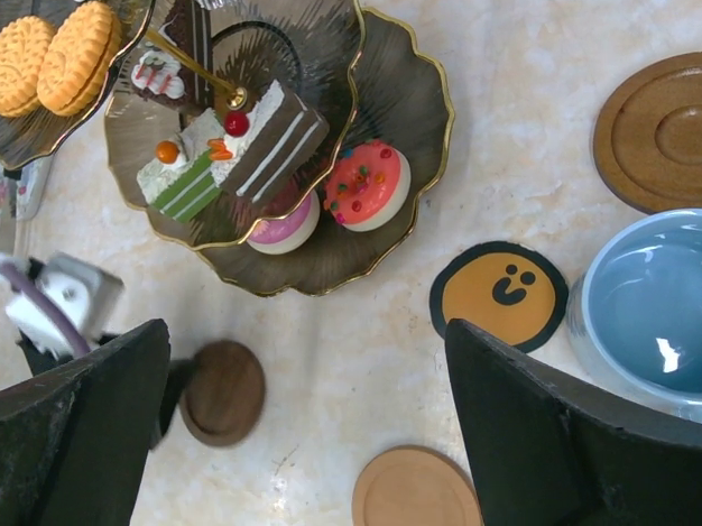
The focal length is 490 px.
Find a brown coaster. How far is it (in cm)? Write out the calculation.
Location: (222, 399)
Edge pixels: (208, 444), (240, 344)
Apparent size = √((240 - 208)² + (444 - 344)²) = 105 px
Actual size ≈ 8.9 cm
Distance = focal length · actual size / apparent size = 490 · 8.9 / 105 = 41.5 cm
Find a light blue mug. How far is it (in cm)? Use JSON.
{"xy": [681, 310], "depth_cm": 28.5}
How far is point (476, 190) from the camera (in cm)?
36.1
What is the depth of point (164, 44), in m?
0.26
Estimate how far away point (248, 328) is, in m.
0.42
